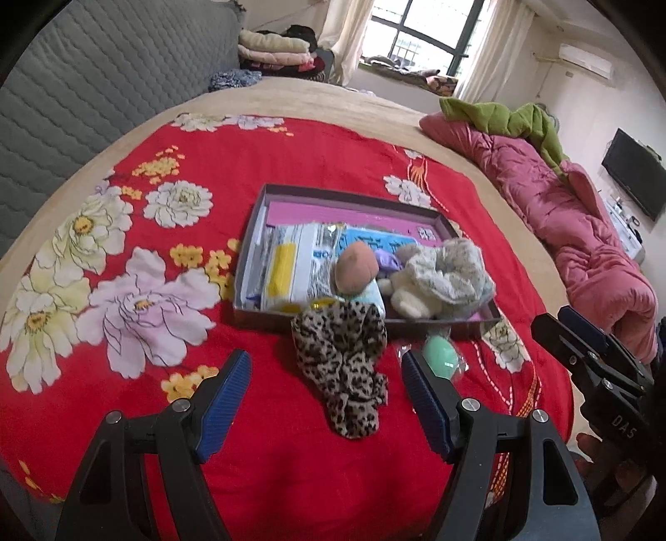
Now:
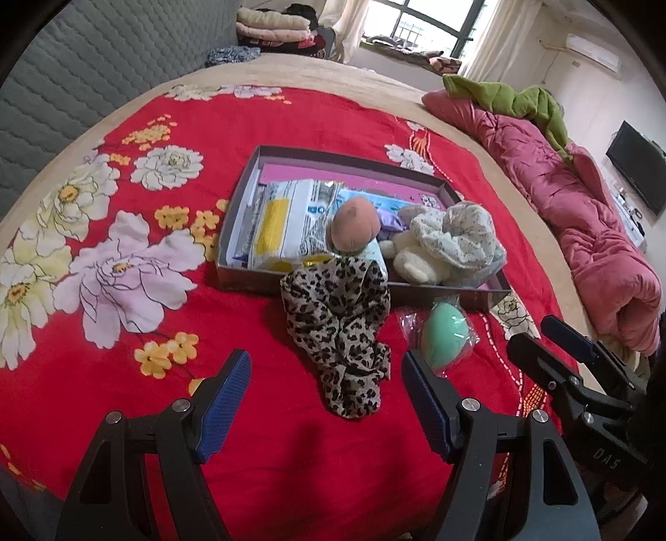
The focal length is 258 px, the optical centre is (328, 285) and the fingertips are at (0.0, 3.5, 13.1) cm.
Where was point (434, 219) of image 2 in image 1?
[427, 259]
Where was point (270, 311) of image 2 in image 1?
[281, 346]
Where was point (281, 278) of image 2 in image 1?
[291, 319]
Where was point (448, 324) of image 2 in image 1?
[439, 354]
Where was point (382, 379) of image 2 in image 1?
[380, 404]
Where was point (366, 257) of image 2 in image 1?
[366, 299]
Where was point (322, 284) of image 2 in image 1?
[328, 325]
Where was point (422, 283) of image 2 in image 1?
[416, 319]
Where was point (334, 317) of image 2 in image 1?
[338, 353]
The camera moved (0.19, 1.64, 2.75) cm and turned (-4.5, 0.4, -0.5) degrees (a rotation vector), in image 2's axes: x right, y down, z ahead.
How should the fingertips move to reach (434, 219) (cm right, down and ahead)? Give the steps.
Match in image 1: (427, 259)
Lens distortion: too large to triangulate
Depth ≈ 22.3 cm
Right of the camera ≈ 10.0 cm
Down from the camera ≈ -6.2 cm
Offset = (right, down, depth) − fingertips = (10.0, -6.2, 22.3) − (0.0, 3.5, 13.1) = (10.0, -9.7, 9.2) cm
Would the fingertips close on that exact spot? no
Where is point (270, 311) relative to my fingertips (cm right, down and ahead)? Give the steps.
Match in image 1: (281, 346)
Lens distortion: too large to triangulate
Depth ≈ 19.8 cm
Right of the camera = (x − centre x) × depth / focal length = (270 − 328) × 19.8 / 258 = -4.5 cm
Down from the camera = (y − centre y) × depth / focal length = (311 − 285) × 19.8 / 258 = 2.0 cm
Offset = (right, down, depth) − fingertips = (-4.5, 2.0, 19.8) − (0.0, 3.5, 13.1) = (-4.5, -1.5, 6.7) cm
Would the fingertips close on that exact spot? no
